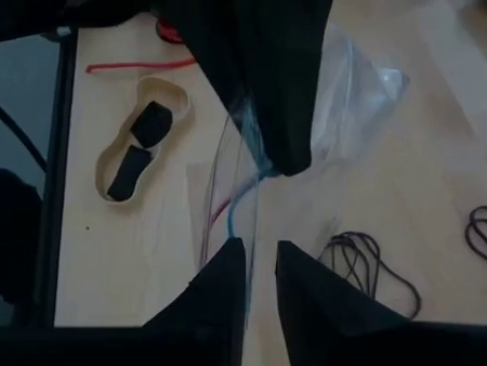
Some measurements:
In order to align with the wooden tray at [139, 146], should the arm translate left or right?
left
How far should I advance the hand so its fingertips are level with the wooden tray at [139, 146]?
approximately 9.2 inches
